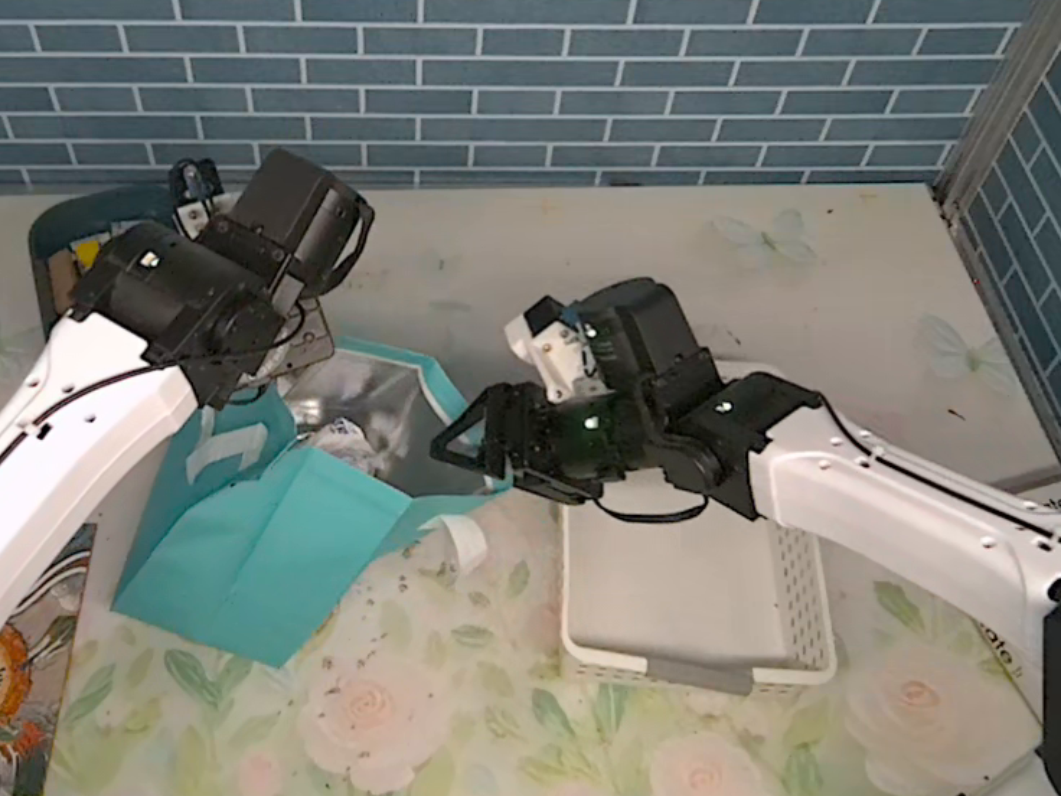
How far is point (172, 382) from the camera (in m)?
0.486
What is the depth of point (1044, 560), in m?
0.488
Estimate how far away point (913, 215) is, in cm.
123.1
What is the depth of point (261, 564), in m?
0.794
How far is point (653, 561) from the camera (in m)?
0.955
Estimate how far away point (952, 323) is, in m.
1.123
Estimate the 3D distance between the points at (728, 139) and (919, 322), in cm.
28.7
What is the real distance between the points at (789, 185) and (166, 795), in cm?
95.2
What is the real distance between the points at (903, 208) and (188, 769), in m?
0.970
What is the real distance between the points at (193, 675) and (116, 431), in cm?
48.3
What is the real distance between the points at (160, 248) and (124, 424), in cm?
8.9
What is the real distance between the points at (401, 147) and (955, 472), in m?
0.784
